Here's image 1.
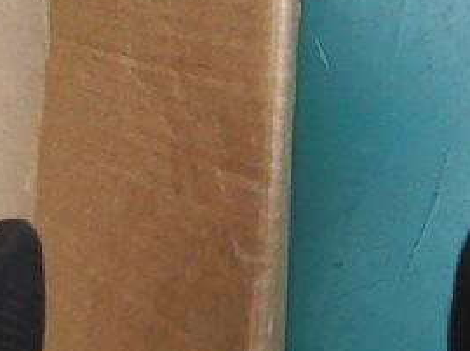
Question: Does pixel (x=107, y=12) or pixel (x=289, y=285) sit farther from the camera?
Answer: Pixel (x=289, y=285).

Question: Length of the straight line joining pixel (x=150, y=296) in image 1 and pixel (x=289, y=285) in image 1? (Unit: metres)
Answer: 0.089 m.

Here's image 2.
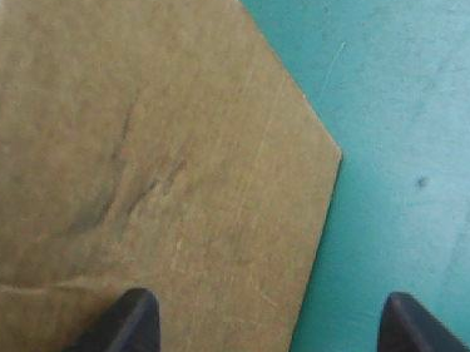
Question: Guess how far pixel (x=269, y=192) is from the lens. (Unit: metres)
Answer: 0.183 m.

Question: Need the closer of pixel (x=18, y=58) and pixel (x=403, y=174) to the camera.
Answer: Pixel (x=18, y=58).

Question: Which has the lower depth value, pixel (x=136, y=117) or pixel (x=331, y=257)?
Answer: Pixel (x=136, y=117).

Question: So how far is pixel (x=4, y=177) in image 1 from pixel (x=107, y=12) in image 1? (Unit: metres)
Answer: 0.096 m.

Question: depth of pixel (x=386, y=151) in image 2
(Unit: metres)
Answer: 0.246 m.

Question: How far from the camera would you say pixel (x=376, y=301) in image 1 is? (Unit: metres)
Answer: 0.269 m.

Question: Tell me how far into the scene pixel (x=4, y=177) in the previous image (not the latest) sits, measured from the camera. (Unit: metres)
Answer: 0.278 m.

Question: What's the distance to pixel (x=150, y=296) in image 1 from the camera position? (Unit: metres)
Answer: 0.191 m.

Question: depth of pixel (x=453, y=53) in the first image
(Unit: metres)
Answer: 0.254 m.

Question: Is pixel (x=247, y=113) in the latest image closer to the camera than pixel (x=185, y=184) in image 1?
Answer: Yes.

